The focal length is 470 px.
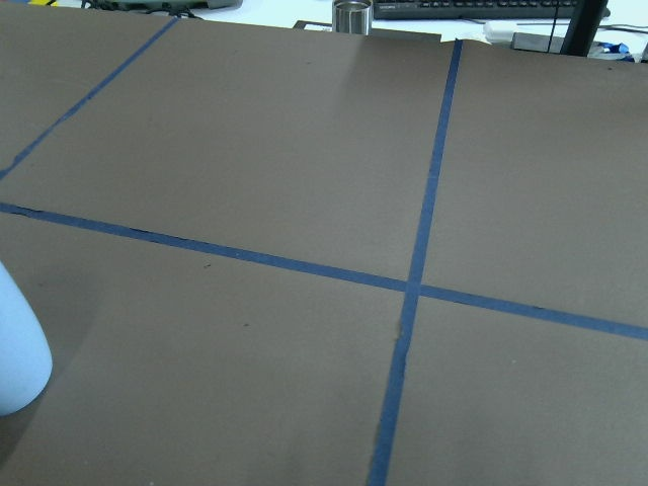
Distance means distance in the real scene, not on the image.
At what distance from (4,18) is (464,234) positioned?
2.428 ft

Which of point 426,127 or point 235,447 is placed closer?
point 235,447

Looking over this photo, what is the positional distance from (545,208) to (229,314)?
279mm

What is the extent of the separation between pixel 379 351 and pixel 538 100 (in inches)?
14.33

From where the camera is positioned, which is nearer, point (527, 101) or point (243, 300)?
point (243, 300)

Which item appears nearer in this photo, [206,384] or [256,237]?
[206,384]

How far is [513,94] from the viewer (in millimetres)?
525

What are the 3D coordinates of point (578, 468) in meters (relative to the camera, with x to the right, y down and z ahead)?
(0.144, 0.129, 0.265)

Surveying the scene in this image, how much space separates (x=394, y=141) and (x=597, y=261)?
214 mm

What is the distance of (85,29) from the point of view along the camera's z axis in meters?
0.660

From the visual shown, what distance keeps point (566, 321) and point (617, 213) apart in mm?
133

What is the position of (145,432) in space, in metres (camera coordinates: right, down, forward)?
(-0.109, 0.116, 0.282)

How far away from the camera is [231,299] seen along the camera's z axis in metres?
0.347

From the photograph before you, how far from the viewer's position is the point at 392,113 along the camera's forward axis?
1.655 feet

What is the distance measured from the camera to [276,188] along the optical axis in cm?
42.8

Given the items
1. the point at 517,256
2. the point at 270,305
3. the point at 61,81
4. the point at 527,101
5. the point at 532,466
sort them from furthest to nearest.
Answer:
1. the point at 61,81
2. the point at 527,101
3. the point at 517,256
4. the point at 270,305
5. the point at 532,466

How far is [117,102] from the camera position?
1.742 feet

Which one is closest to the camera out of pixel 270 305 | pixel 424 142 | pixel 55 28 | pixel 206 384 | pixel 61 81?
pixel 206 384

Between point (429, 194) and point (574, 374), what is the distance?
18.5 cm

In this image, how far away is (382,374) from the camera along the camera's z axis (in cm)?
30.5

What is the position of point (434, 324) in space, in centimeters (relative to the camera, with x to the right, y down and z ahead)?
(7.7, 5.8, 32.9)

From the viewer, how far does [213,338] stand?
0.325 meters

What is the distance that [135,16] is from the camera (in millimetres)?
685
